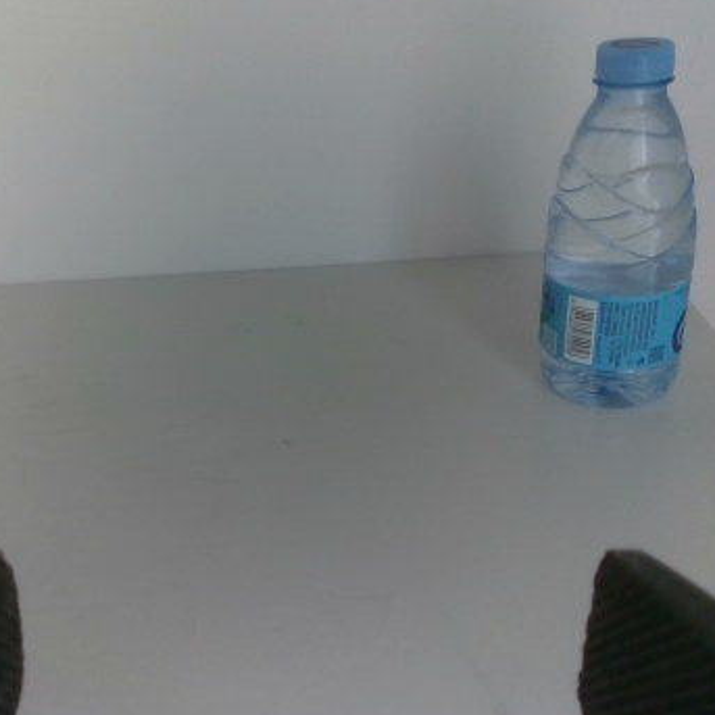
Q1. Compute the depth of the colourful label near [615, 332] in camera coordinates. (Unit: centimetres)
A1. About 41.9 cm.

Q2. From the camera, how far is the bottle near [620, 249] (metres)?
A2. About 0.408 m.

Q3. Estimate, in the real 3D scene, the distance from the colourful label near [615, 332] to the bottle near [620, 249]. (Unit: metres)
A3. About 0.037 m.

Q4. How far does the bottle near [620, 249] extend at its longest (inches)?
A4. About 6.5 in.

